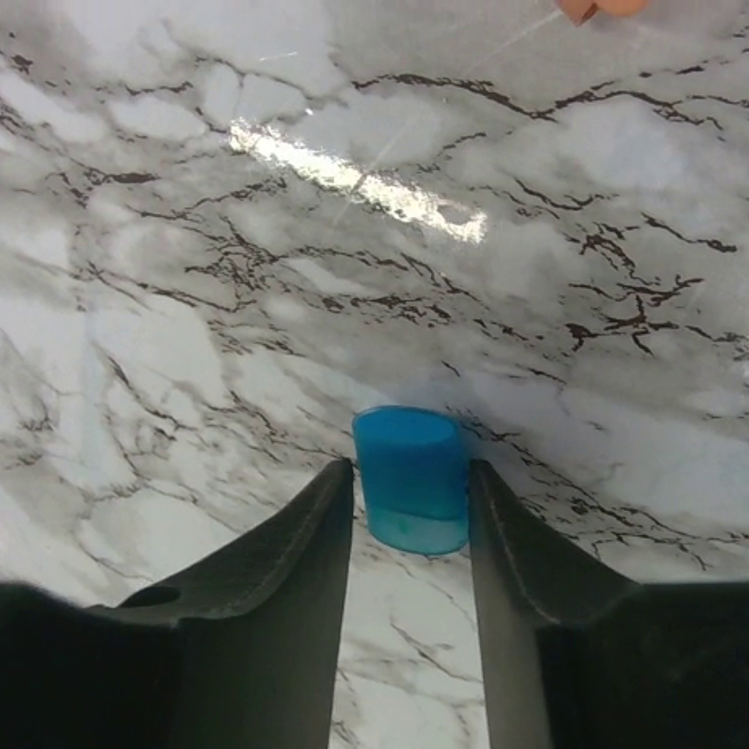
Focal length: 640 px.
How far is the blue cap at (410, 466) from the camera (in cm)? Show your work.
True size ≈ 3.3 cm
Opposite edges: (410, 409), (410, 550)
Size in pixels = 550 - 409 = 141 px
Depth = focal length × true size / size in pixels = 640 × 3.3 / 141 = 15.0 cm
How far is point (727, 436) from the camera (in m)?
0.13
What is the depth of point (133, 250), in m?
0.15
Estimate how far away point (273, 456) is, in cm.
17.3
